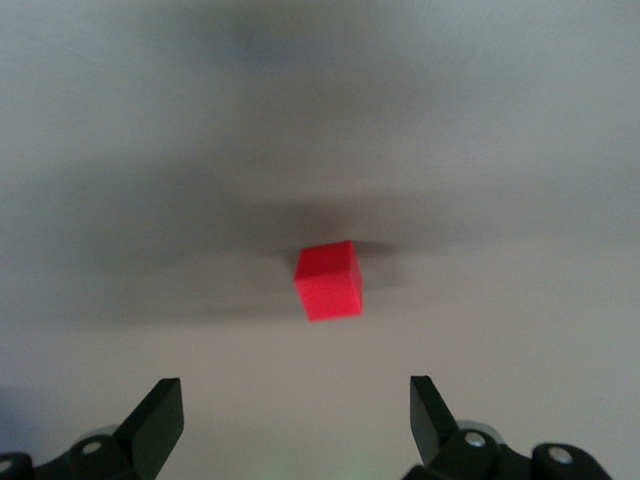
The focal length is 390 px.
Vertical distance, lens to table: 0.219 m.
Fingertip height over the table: 0.114 m.
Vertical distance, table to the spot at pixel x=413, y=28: 0.000 m.
